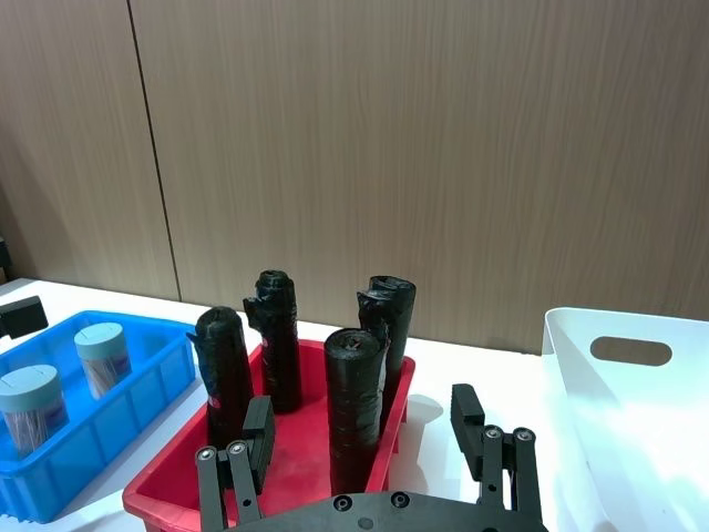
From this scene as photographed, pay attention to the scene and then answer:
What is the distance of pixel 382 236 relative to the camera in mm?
608

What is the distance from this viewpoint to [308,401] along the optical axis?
19.91 inches

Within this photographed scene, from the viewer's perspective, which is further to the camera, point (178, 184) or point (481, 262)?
point (178, 184)

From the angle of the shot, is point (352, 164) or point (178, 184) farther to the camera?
point (178, 184)

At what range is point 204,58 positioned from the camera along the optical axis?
600mm

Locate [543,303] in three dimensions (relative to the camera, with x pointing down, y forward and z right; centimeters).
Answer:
(4.8, 56.9, 24.9)

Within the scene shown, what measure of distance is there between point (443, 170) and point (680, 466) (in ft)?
1.295

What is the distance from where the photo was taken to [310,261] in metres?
0.658

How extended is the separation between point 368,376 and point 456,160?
335 mm

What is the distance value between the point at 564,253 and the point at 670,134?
16.5 centimetres

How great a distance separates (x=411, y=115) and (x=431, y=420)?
36.3cm

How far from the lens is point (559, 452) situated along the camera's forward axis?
348mm

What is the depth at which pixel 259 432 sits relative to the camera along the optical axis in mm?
149

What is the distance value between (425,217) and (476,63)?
0.632 feet

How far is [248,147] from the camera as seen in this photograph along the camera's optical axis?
2.051 ft

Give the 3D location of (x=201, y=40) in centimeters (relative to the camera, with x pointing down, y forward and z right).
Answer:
(-30.9, 59.2, -20.7)

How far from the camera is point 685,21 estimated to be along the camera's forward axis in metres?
0.426

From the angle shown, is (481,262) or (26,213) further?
(26,213)

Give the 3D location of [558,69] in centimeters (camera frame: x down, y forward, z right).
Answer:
(-21.6, 47.3, 22.6)

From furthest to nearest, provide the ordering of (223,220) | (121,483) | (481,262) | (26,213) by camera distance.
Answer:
(26,213)
(223,220)
(481,262)
(121,483)

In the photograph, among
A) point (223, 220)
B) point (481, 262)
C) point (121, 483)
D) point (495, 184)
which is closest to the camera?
point (121, 483)

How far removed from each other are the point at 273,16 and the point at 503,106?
311 millimetres

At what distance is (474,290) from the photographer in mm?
593
